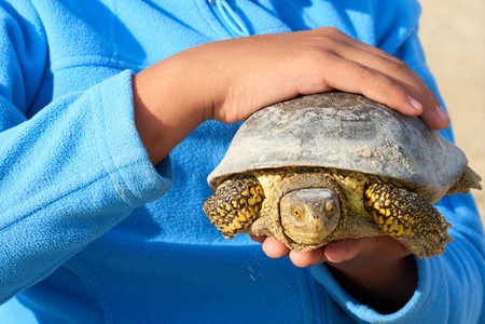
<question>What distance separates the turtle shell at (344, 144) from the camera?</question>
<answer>About 0.427 m.</answer>
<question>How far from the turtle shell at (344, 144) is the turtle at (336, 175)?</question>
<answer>They're about 0.021 m apart.</answer>
